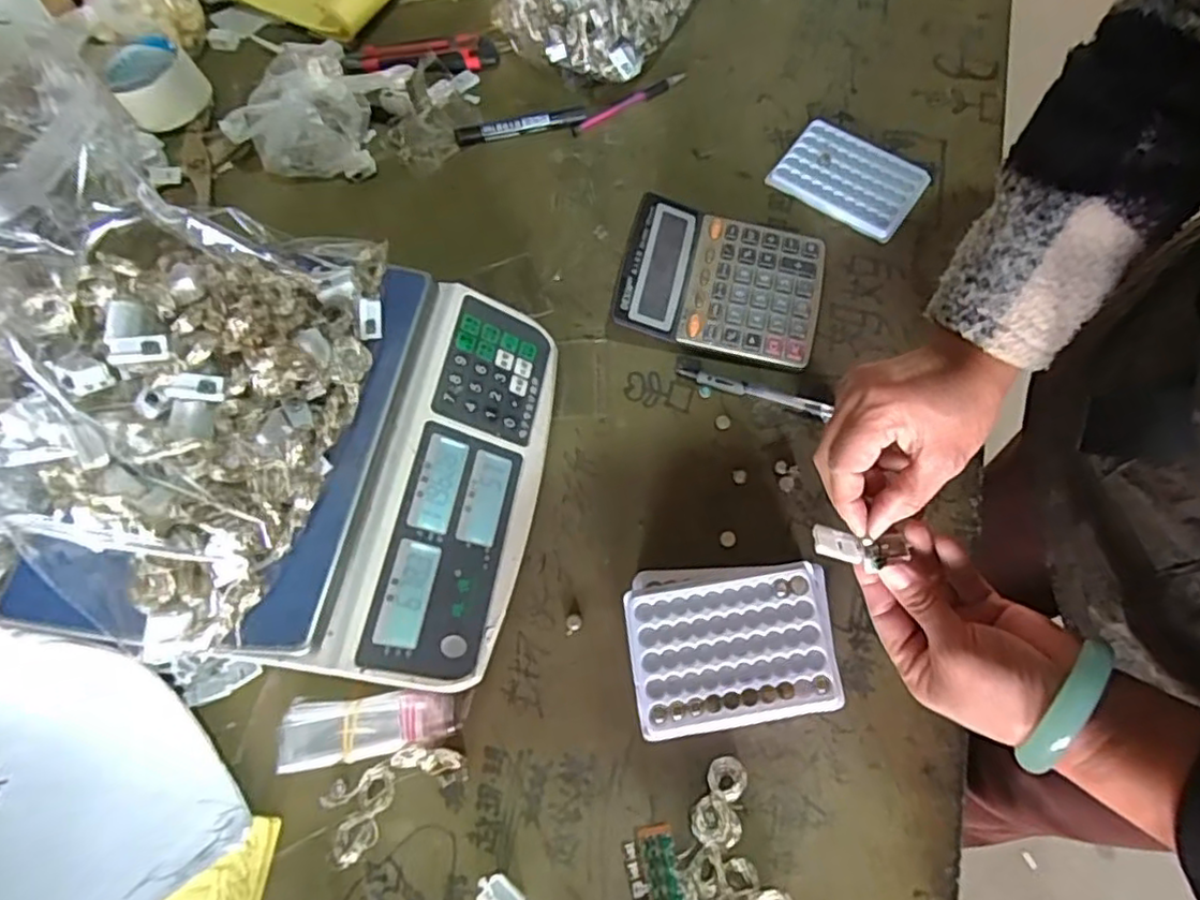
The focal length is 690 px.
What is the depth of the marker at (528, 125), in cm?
67.5
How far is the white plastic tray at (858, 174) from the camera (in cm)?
64.7
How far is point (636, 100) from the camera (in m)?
0.686
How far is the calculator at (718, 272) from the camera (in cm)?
58.8
